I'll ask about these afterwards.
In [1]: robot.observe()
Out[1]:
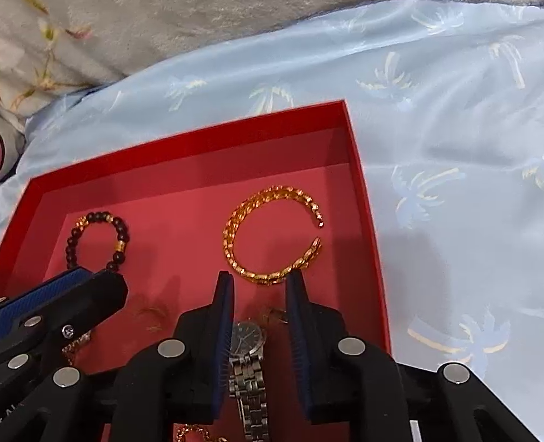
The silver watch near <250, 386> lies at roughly 5.4 in from the camera.
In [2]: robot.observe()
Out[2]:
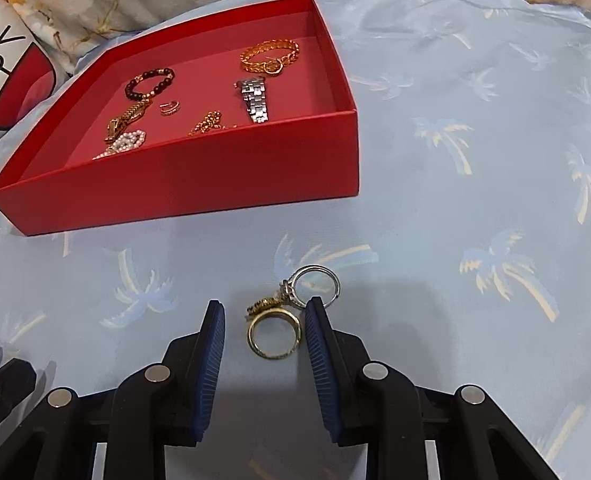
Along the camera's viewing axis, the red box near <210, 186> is 6.1 in out.
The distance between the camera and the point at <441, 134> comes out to 7.2 in.
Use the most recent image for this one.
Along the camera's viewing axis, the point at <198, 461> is 3.8 in out.
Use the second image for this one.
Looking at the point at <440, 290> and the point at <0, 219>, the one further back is the point at <0, 219>.
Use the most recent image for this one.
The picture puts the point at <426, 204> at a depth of 6.1 in.
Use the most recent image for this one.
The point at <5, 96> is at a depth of 13.2 in.
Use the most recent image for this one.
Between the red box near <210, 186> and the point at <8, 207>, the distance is 6.0 in.
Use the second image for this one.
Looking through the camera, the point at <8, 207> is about 6.3 in away.
